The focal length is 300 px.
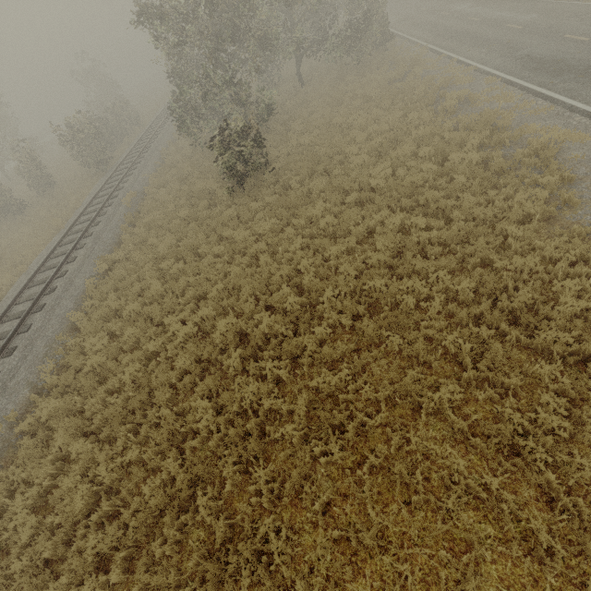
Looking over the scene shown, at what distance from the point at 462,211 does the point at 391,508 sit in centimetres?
799

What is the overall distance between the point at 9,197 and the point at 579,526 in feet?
110

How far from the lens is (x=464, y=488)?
185 inches

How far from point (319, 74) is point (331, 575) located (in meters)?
29.5

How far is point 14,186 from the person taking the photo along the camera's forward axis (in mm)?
33531

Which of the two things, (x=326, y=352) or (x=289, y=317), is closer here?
(x=326, y=352)

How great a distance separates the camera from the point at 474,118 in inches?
458

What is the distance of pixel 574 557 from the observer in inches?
162

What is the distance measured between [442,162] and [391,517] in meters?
11.5

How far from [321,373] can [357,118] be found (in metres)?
14.0

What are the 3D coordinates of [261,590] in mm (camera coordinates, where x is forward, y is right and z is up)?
(4871, -556, -4863)

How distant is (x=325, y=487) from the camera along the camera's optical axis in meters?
5.55

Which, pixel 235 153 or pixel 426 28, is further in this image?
pixel 426 28

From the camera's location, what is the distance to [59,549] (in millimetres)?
5969

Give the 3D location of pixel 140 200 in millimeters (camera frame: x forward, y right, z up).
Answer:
(17391, -9103, 5570)

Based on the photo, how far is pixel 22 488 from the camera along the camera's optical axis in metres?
7.08

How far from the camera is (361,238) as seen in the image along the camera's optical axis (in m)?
9.74

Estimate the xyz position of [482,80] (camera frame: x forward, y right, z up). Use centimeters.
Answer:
(1443, 913, 1048)

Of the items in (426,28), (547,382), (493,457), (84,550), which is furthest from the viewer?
(426,28)

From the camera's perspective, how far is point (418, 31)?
2320cm

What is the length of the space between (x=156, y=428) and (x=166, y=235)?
9.10 m

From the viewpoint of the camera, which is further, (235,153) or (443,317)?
(235,153)

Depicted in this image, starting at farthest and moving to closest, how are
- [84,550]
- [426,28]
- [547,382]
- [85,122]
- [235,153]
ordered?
1. [426,28]
2. [85,122]
3. [235,153]
4. [84,550]
5. [547,382]
